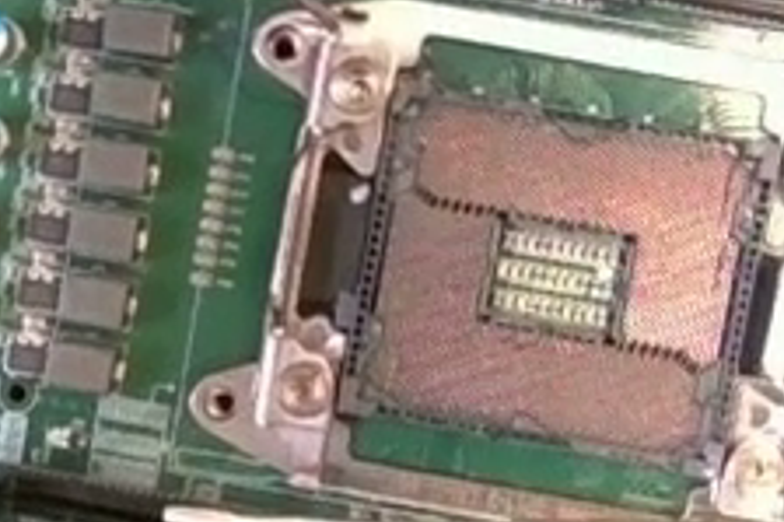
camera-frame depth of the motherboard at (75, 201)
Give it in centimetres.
21.5 cm
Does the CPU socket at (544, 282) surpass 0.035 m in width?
yep
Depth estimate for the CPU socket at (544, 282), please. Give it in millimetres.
211 mm
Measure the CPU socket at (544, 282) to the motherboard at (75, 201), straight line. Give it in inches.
2.9 in
